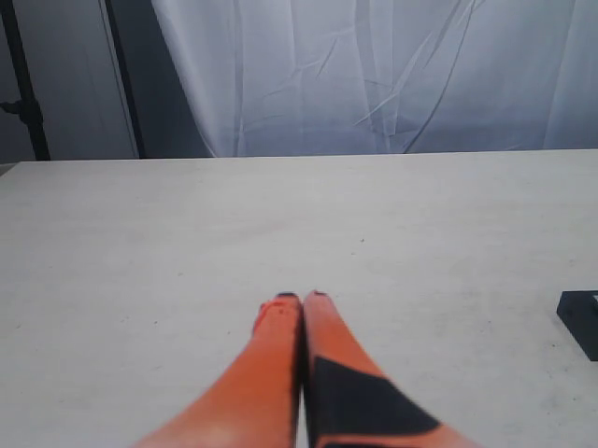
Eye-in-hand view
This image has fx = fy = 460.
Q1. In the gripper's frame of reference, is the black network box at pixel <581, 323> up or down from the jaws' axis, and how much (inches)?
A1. 5.7 inches down

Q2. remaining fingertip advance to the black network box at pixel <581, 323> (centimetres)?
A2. 20.7 centimetres

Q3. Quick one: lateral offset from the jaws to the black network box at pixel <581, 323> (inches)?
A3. 8.7 inches to the right

